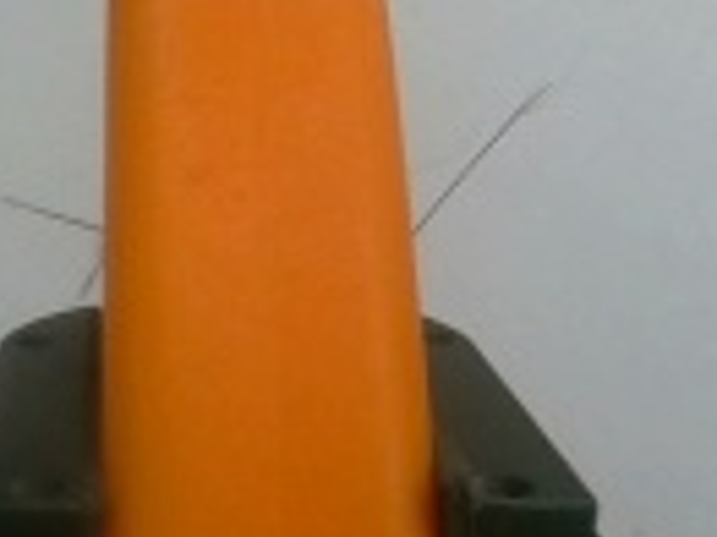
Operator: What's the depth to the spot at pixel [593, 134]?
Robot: I'd say 31.9 cm.
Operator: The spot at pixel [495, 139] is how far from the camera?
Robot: Around 30.8 cm.
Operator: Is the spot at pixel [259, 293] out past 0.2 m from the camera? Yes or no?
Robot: no
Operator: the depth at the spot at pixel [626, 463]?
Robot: Depth: 25.4 cm.
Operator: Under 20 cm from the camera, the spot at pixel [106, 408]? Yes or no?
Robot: yes
